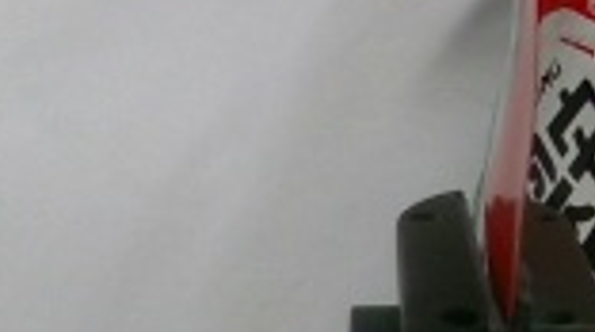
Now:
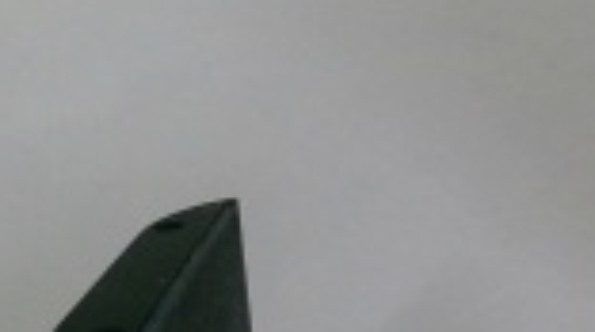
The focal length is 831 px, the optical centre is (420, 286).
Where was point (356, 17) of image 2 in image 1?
out of view
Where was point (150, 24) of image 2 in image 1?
out of view
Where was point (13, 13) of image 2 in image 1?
out of view
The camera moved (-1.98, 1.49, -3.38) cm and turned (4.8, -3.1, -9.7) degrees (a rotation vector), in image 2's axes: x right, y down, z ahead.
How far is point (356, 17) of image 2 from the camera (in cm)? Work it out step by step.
Same point in image 1: out of view, so can't triangulate
Depth ≈ 22.9 cm
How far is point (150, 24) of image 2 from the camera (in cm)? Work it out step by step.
Same point in image 1: out of view, so can't triangulate
Depth ≈ 21.7 cm
